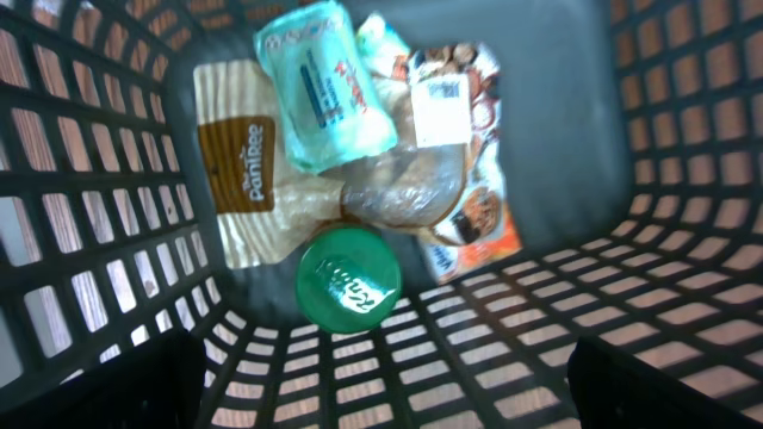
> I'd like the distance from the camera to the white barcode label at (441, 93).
I'd say 27.0cm.
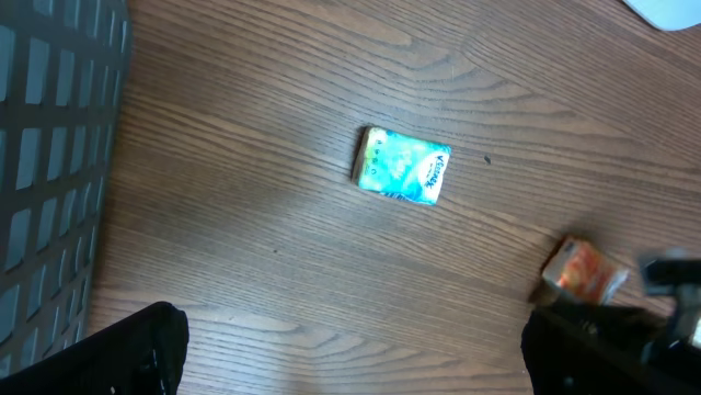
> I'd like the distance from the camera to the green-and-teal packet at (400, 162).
I'd say 29.8cm.
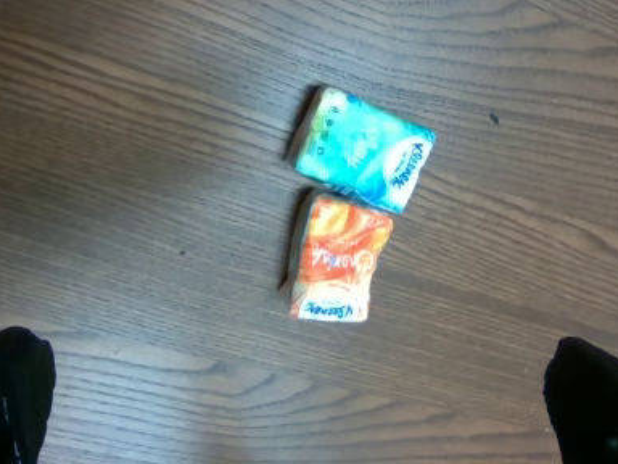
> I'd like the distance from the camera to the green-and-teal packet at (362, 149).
I'd say 30.1cm.
